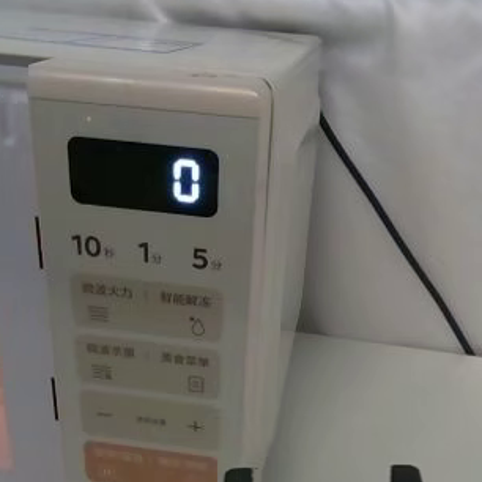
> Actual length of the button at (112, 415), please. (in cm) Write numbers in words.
six centimetres
